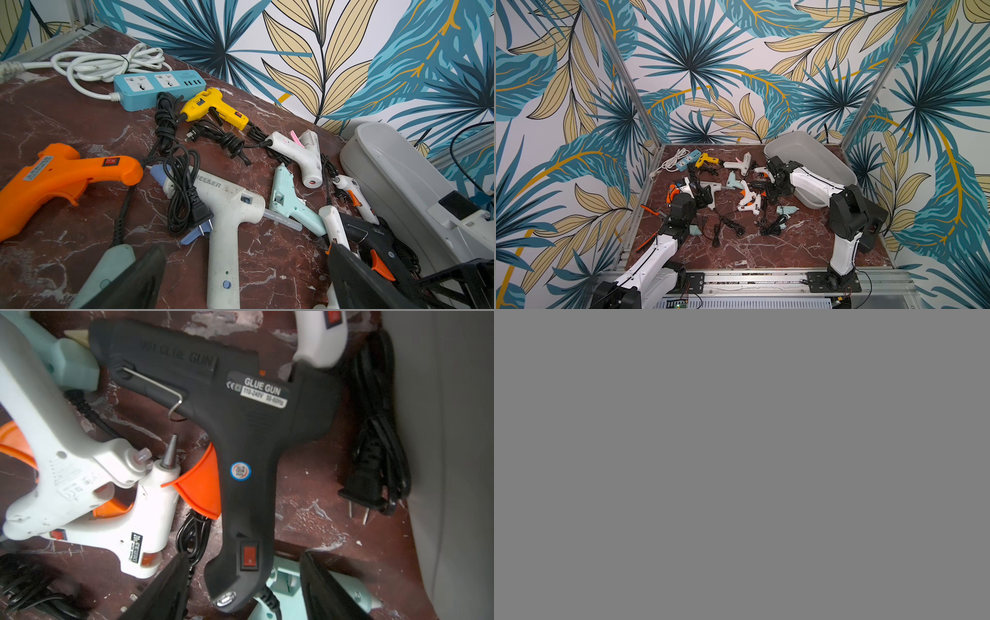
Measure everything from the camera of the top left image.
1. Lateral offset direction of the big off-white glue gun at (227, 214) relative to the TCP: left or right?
Left
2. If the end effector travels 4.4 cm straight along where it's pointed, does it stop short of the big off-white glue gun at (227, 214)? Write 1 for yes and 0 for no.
1
